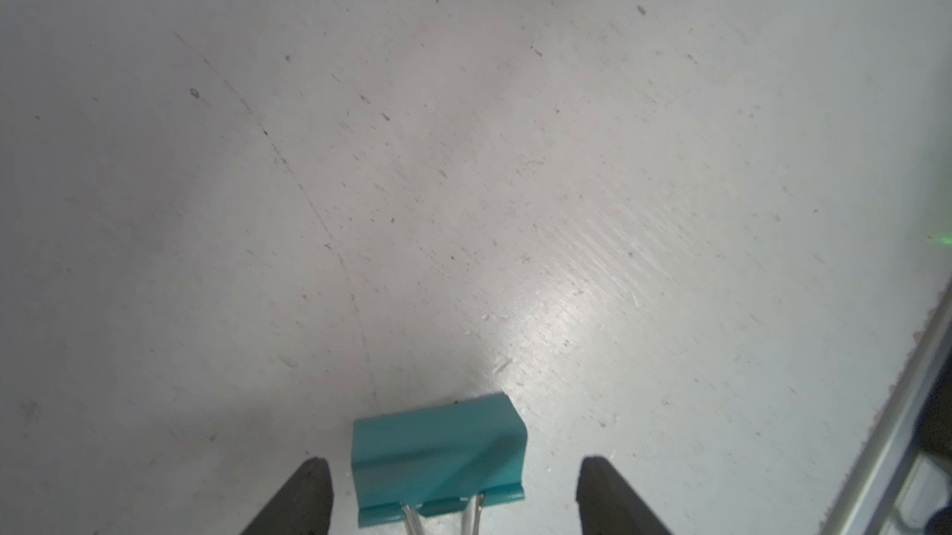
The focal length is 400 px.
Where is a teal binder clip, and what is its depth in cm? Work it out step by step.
Pixel: (435, 452)
Edges: (357, 499), (522, 478)
Apparent size = sqrt((522 - 357)^2 + (499 - 478)^2) = 166 px
Real size: about 4.5 cm
Distance from the camera = focal length * real size / apparent size = 400 * 4.5 / 166 = 10.8 cm
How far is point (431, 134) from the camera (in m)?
0.128
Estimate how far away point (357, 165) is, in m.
0.124
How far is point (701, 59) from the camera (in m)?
0.145
